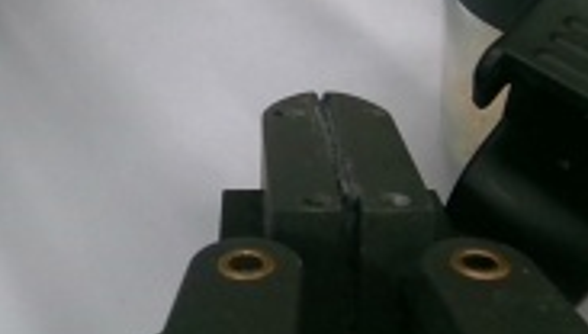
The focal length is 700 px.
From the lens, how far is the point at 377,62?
173 millimetres

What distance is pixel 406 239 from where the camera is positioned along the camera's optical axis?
7.6 cm

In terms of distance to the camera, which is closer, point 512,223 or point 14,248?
point 512,223

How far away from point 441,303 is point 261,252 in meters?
0.019

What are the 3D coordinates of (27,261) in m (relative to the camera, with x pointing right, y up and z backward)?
(-0.066, -0.023, -0.173)

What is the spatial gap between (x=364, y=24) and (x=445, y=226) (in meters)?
0.107

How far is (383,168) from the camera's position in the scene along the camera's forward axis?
83 millimetres

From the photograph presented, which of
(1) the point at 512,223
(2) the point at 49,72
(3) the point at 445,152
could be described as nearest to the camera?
(1) the point at 512,223

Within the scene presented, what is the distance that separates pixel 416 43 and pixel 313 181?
0.332 feet

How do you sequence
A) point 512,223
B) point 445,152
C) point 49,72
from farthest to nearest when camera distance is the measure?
point 49,72 > point 445,152 > point 512,223

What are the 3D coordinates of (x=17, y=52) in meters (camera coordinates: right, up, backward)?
(-0.081, 0.033, -0.198)

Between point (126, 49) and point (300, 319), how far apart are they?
143 millimetres

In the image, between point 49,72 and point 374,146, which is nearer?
point 374,146

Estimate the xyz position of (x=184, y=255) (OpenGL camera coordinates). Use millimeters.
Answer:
(-26, -21, -165)

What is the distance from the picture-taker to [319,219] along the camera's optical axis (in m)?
0.077

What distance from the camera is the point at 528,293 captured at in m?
0.067

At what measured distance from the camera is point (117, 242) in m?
0.170

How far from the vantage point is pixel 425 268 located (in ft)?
0.229

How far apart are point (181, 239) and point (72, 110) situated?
1.99 inches

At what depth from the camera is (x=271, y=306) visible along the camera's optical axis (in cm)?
6.4

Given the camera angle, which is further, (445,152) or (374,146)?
(445,152)

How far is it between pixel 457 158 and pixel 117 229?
8.3cm

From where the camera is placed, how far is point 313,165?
0.276ft
